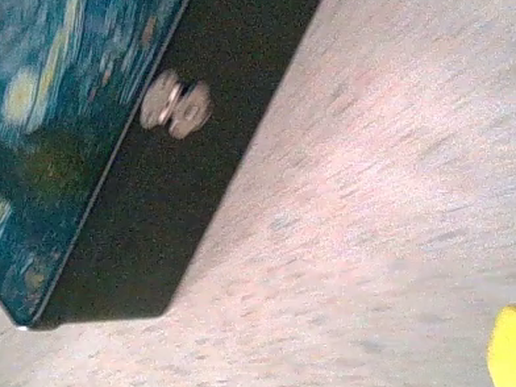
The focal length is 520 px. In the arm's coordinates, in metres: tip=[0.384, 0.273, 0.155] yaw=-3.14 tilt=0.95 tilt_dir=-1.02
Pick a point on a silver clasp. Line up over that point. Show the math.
Silver clasp: pixel (175, 105)
Going straight down, the gripper lands at: (444, 318)
Error right in the image ≈ -0.086 m
Error up in the image ≈ 0.090 m
Image right, in the arm's axes = (cos(yaw), sin(yaw)) = (cos(-3.14), sin(-3.14)) = (-1.000, -0.002)
Image up, in the arm's axes = (-sin(yaw), cos(yaw)) = (0.002, -1.000)
Move = error right × image right + error up × image up = -0.086 × (-1.000, -0.002) + 0.090 × (0.002, -1.000) = (0.086, -0.090) m
Goal = tip + move = (0.384, 0.273) + (0.086, -0.090) = (0.470, 0.183) m
Length of the move = √(0.086² + (-0.090)²) = 0.124 m
Lined up already (within 0.02 m)? 0.124 ≥ 0.02, so no
